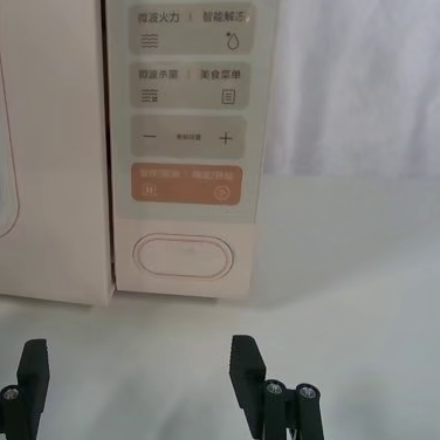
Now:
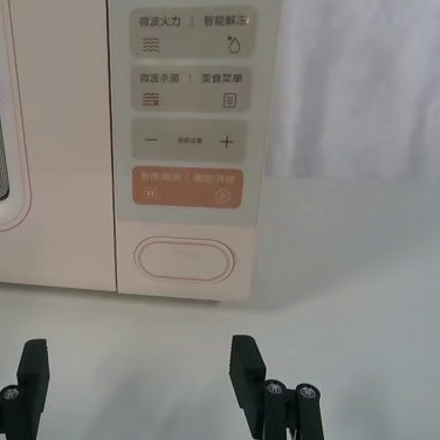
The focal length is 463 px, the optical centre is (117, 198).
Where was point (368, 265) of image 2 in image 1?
[367, 262]
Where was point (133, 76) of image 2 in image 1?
[132, 73]
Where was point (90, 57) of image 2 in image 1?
[89, 54]
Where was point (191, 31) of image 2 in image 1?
[190, 27]
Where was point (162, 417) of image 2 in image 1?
[160, 413]
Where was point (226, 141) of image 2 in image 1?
[225, 137]
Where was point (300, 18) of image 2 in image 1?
[299, 15]
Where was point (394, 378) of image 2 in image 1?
[393, 375]
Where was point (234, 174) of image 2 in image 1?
[233, 171]
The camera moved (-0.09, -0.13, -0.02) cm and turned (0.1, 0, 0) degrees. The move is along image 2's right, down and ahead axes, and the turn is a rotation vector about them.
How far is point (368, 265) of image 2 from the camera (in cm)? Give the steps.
Same point in image 1: (367, 262)
Lens distortion: small
With the camera's turn undone = (367, 262) rotated by (-0.1, 0, 0) degrees = (367, 263)
Disparity in y = 263 - 265 = -2 px, too small to triangulate
Depth by eye ~ 33.4 cm
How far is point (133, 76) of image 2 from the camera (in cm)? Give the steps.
Same point in image 1: (132, 73)
Lens distortion: small
With the camera's turn undone = (132, 73) rotated by (-0.1, 0, 0) degrees = (132, 74)
Disparity in y = 74 - 76 = -2 px, too small to triangulate
Depth by eye ~ 22.8 cm
